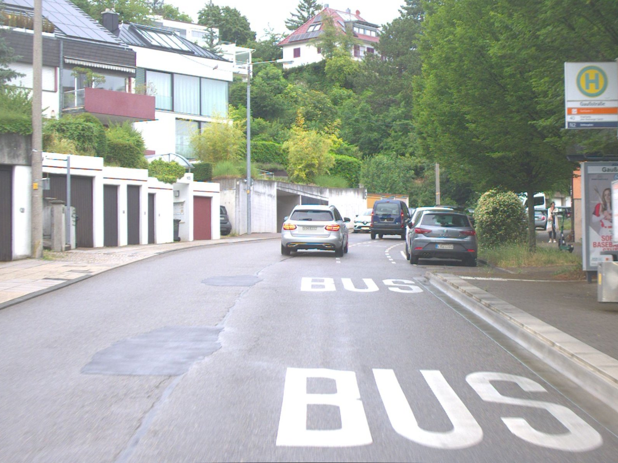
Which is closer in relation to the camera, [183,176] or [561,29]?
[561,29]

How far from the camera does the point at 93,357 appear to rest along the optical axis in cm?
1312

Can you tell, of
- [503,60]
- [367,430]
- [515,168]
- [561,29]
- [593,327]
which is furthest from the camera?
[515,168]

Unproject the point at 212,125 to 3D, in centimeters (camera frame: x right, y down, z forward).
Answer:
(-519, -565, 7098)

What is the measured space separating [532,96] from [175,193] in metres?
29.5

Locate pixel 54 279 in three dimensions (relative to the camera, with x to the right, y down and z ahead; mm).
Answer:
(-4491, 839, 23303)

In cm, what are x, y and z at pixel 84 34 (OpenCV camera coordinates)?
(-1095, -957, 6454)

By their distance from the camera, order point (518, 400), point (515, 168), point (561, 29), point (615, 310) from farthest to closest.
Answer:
point (515, 168) > point (561, 29) > point (615, 310) > point (518, 400)

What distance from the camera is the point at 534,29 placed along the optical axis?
67.6 feet

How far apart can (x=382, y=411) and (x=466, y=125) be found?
24.6 metres

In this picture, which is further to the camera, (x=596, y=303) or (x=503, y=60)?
(x=503, y=60)

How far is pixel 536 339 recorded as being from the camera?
1478 cm

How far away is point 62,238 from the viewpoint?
36.1 metres

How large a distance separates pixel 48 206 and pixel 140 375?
20.9 meters

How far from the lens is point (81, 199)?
37665 millimetres

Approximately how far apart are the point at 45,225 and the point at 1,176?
157 cm

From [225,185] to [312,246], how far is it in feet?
81.9

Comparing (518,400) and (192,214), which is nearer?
(518,400)

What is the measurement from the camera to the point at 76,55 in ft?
208

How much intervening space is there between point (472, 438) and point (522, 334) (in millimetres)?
6976

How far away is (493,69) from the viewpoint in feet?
83.3

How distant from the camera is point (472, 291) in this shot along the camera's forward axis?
21.6 metres

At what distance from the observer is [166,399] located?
10432 millimetres
